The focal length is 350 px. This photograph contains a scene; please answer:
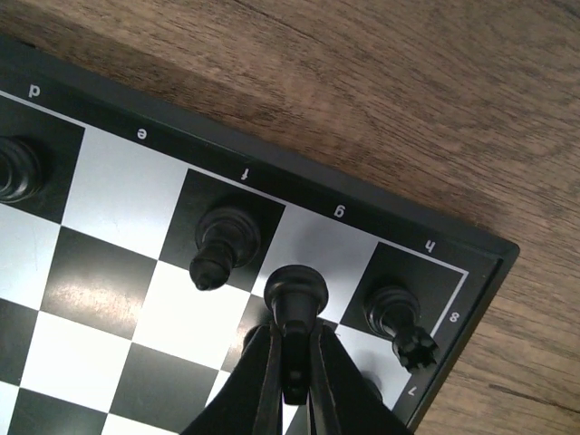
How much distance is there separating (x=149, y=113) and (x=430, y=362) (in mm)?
104

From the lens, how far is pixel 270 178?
0.351ft

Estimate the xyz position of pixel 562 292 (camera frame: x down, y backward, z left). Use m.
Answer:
(0.029, -0.137, -0.107)

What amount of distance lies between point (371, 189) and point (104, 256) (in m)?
0.087

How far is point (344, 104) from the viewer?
0.119 metres

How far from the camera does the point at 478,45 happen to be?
0.115 m

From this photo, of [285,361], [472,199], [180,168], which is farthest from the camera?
[472,199]

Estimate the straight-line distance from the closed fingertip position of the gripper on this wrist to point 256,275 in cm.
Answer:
2.8

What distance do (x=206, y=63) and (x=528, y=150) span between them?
0.115m

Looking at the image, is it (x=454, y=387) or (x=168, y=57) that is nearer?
(x=168, y=57)

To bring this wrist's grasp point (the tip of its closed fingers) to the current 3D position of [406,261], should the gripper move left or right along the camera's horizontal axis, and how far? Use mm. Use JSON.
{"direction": "right", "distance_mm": 37}

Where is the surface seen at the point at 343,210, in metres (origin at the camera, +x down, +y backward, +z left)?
(-0.002, -0.110, -0.017)

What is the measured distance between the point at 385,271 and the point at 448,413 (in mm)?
83

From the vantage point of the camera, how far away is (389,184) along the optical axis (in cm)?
12.6

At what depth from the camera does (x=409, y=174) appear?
125 millimetres

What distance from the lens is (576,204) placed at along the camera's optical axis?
0.421ft

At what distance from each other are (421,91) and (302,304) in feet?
0.268

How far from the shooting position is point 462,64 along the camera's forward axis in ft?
0.382

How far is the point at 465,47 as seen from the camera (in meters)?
0.115

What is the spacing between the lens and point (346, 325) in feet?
0.394

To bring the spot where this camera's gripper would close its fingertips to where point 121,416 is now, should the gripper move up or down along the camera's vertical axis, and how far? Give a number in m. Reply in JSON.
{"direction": "down", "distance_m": 0.038}

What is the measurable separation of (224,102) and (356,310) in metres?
0.083

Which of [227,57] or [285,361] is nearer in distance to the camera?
[285,361]

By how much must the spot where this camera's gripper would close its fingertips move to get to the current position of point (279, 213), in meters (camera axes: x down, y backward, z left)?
(-0.036, -0.015, 0.004)

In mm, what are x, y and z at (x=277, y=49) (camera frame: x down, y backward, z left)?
(-55, -114, 3)

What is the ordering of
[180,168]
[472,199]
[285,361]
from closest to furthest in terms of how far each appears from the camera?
[285,361] < [180,168] < [472,199]
